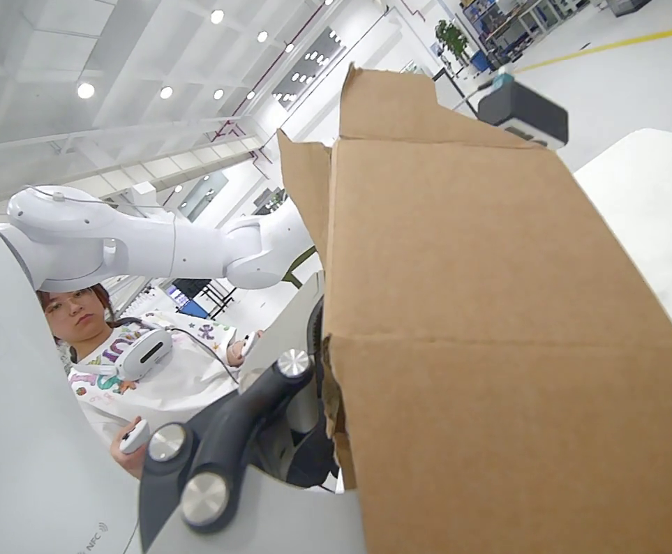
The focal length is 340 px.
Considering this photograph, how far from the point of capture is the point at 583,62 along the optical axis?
6.872 feet

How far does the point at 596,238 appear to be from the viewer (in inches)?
3.29

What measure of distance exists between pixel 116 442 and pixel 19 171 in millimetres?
5295

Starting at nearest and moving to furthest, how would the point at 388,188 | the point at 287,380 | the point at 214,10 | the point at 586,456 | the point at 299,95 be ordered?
the point at 586,456 → the point at 287,380 → the point at 388,188 → the point at 214,10 → the point at 299,95

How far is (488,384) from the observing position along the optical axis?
0.210 ft

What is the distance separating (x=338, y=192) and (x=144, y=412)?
0.92m

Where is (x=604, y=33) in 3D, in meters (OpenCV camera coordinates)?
(1.973, -1.796, 2.121)

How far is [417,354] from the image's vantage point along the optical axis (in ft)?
0.22

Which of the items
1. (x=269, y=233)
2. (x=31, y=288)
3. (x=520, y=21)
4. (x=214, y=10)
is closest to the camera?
(x=31, y=288)

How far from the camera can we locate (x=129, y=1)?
160.81 inches

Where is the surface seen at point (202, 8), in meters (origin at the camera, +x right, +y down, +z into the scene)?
(-1.917, -3.836, 4.507)

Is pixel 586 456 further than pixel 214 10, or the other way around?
pixel 214 10

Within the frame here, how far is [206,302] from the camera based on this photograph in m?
4.90

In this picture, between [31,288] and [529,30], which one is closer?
[31,288]

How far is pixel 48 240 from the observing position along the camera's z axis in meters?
0.42

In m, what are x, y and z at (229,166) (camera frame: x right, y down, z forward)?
(-1.909, -2.018, 5.997)

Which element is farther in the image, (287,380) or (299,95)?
(299,95)

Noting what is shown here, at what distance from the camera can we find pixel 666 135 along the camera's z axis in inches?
15.27

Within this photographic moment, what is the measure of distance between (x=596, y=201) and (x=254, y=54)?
6.99 meters

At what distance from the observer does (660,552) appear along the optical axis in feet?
0.16

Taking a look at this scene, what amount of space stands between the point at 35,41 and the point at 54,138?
3.839 feet

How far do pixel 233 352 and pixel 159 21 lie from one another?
5404mm

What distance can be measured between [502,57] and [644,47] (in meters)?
2.23
